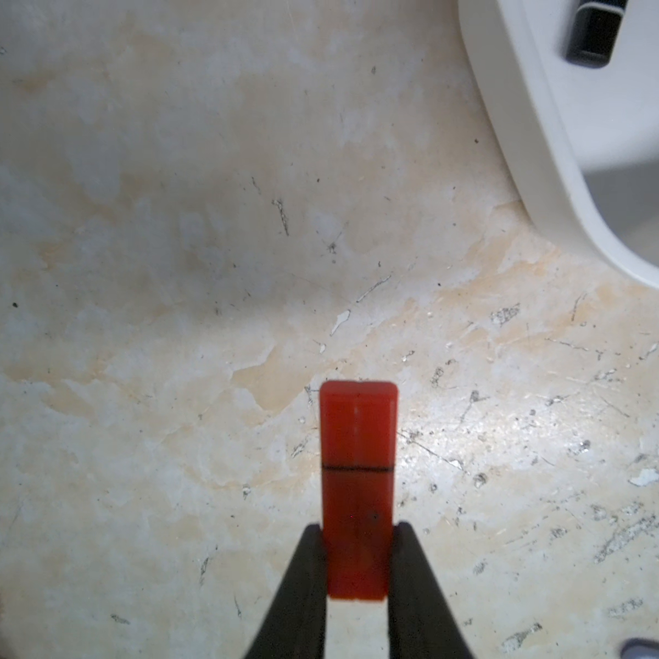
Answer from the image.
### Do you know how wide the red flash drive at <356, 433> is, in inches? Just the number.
0.6

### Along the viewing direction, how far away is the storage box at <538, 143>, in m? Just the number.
0.113

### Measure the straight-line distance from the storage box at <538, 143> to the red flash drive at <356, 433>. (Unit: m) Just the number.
0.098

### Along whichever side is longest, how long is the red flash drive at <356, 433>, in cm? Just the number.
4.7

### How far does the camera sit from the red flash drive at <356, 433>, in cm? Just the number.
7.8

